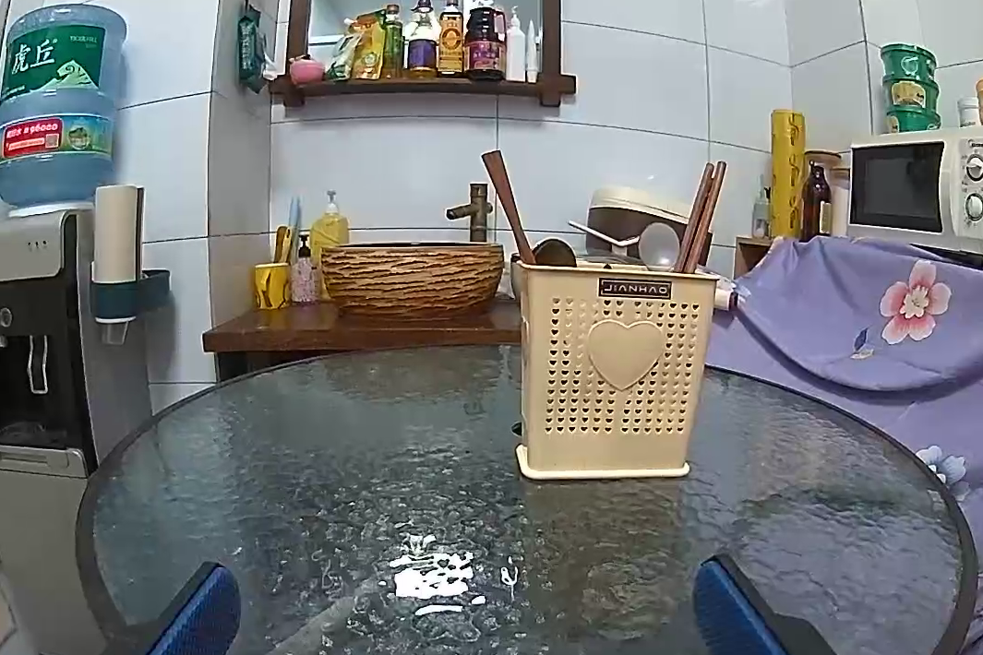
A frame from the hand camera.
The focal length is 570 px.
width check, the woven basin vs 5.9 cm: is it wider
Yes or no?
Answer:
yes
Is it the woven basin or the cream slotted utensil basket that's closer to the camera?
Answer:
cream slotted utensil basket
